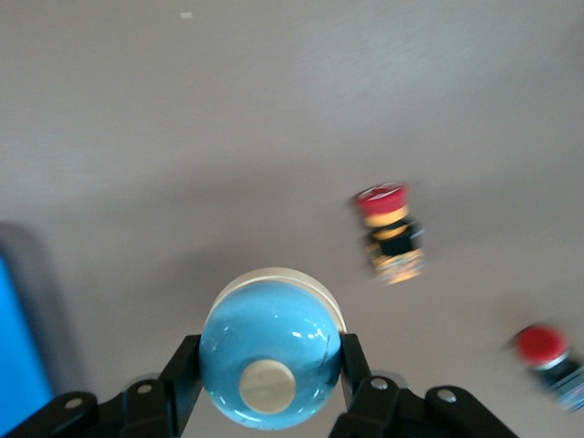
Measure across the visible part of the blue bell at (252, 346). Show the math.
Actual size ≈ 5.6 cm
Edges: (200, 340), (341, 357)
Size in pixels = √((341 − 200)² + (357 − 340)²) = 142 px
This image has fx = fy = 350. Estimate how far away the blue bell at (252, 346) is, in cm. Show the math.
Depth = focal length × actual size / size in pixels = 350 × 5.6 / 142 = 13.8 cm
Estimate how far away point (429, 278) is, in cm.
32.2
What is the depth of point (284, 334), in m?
0.129
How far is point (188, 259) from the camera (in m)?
0.314
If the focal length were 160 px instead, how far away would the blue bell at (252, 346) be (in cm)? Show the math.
Depth = focal length × actual size / size in pixels = 160 × 5.6 / 142 = 6.3 cm
